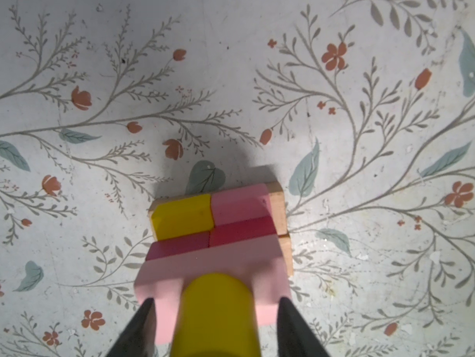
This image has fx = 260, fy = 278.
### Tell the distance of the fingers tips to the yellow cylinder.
About 2.3 cm straight-line.

